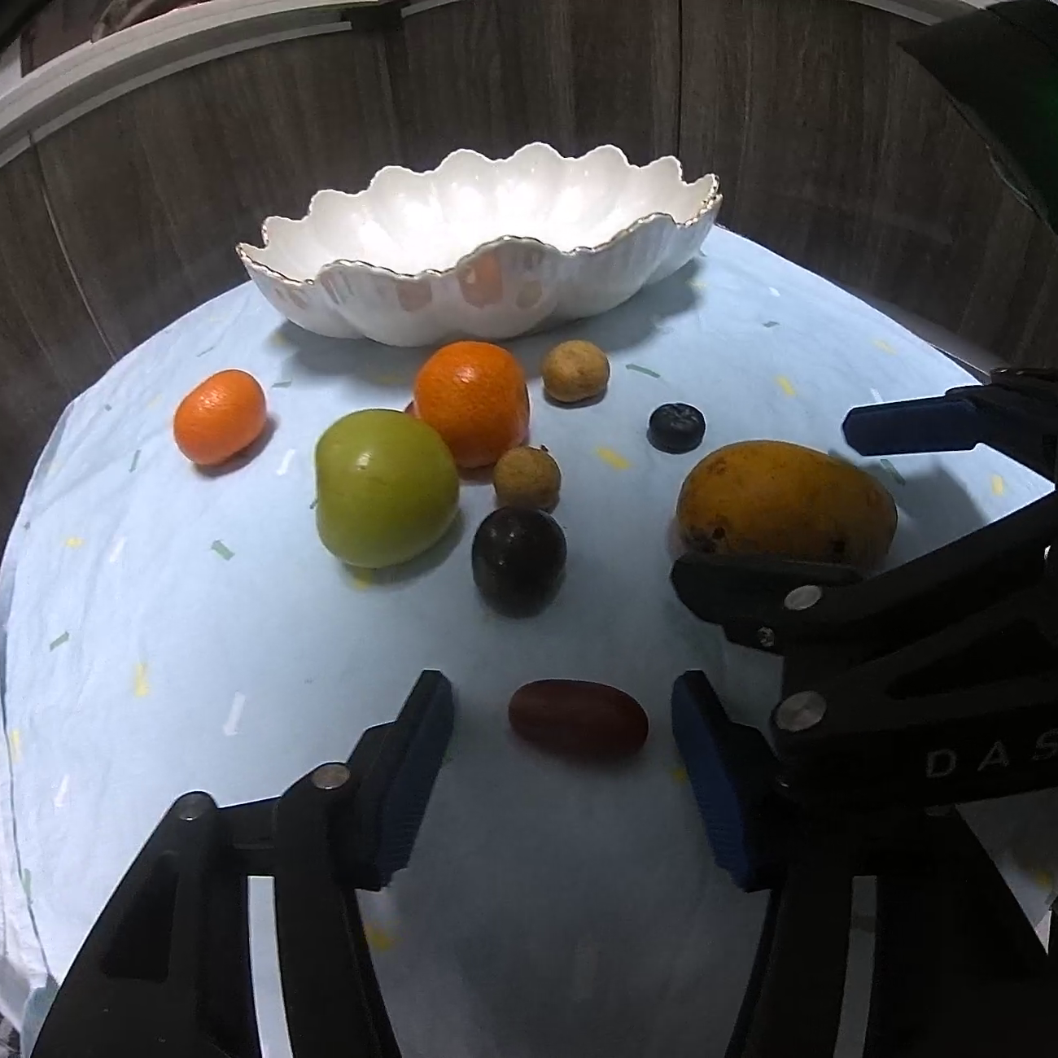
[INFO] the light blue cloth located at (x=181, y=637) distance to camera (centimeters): 14
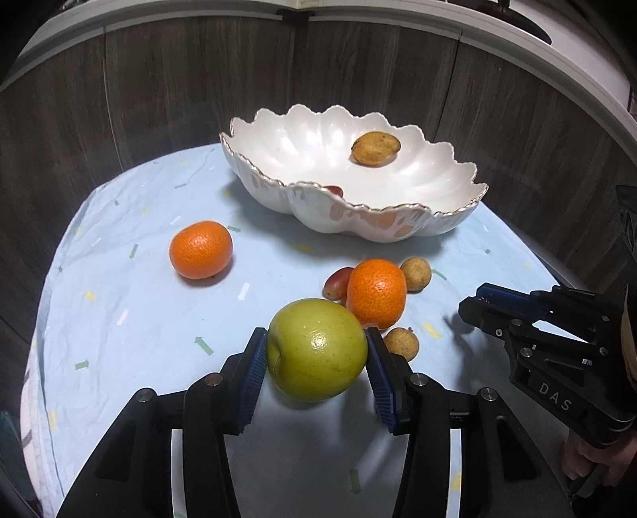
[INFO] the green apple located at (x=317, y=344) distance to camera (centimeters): 9
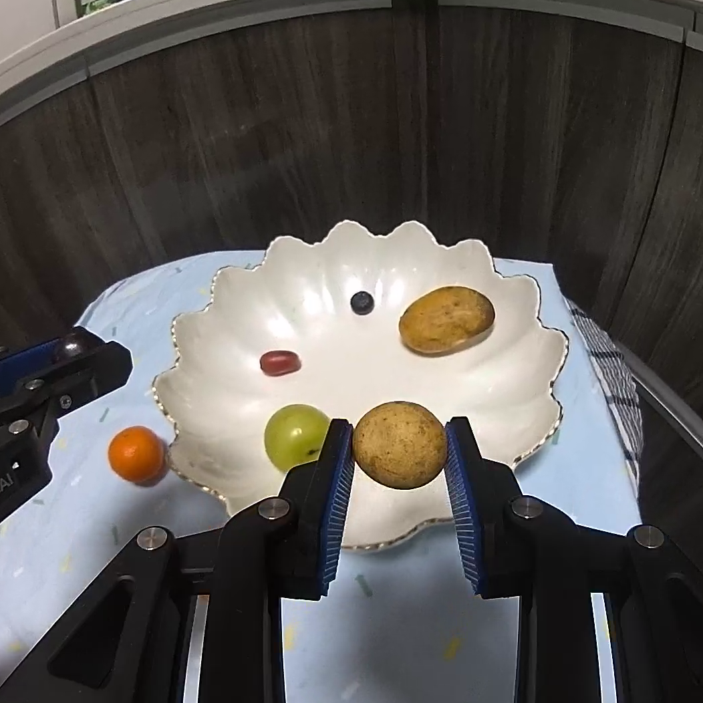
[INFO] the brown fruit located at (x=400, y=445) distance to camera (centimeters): 11
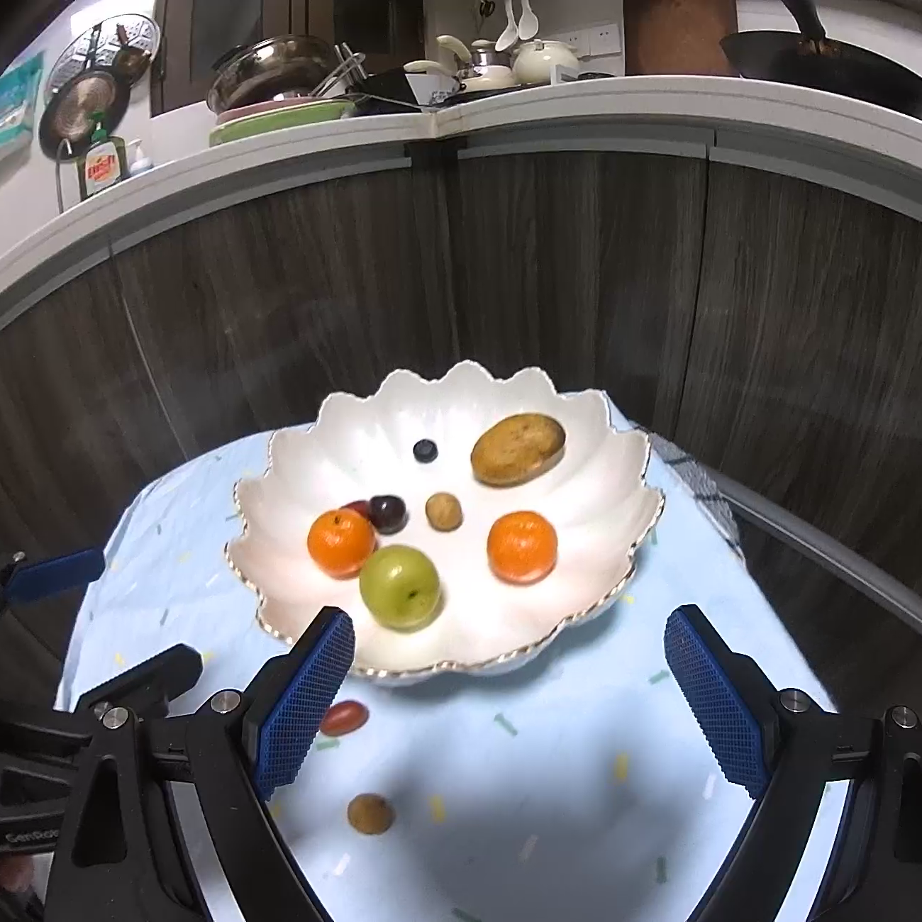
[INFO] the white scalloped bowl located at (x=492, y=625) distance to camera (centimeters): 25
